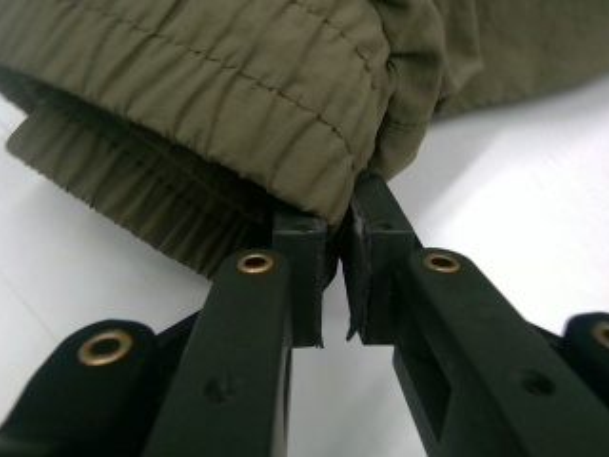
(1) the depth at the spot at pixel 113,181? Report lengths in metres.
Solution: 0.110 metres
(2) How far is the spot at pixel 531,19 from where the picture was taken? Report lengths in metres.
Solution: 0.145 metres
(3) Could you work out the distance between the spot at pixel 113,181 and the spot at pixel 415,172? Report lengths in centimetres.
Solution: 9.9 centimetres
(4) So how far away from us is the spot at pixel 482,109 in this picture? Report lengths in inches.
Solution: 6.4 inches
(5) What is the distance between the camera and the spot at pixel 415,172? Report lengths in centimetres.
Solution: 14.9 centimetres
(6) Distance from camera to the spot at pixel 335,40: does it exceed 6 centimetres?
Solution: yep
